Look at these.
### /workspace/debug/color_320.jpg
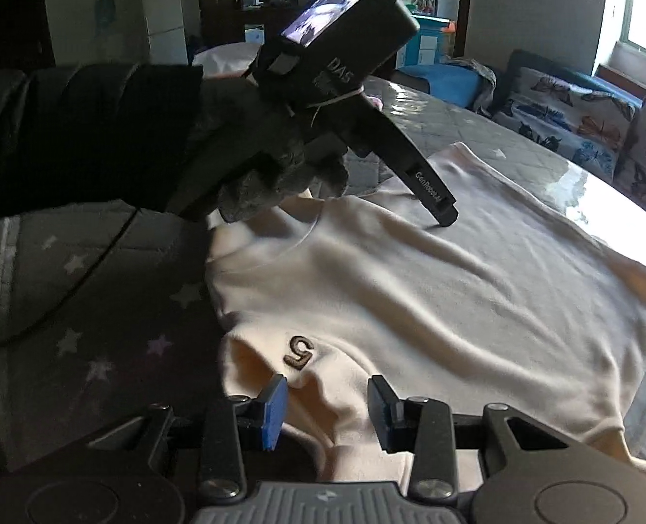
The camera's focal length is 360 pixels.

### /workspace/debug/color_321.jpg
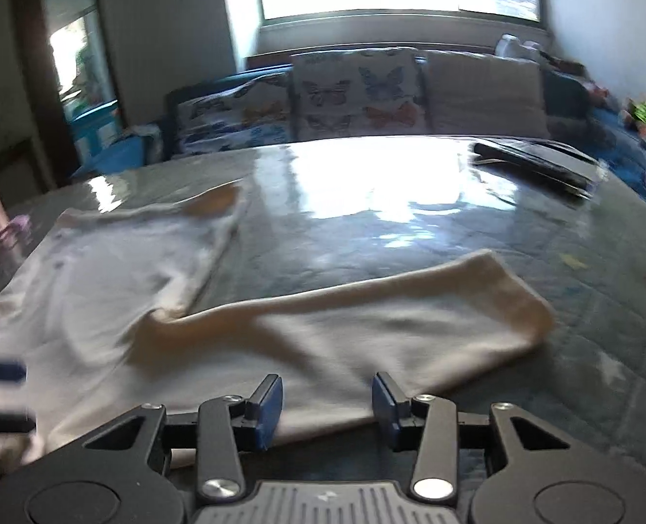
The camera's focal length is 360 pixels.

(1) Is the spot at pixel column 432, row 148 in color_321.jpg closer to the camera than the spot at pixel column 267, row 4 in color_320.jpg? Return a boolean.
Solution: true
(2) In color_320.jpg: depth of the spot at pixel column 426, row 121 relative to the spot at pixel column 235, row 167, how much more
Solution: 11 inches
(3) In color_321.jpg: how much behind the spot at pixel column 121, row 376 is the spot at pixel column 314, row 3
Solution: 74 inches
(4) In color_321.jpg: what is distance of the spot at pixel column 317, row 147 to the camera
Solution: 20 inches
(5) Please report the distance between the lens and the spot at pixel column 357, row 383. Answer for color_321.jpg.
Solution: 7 inches
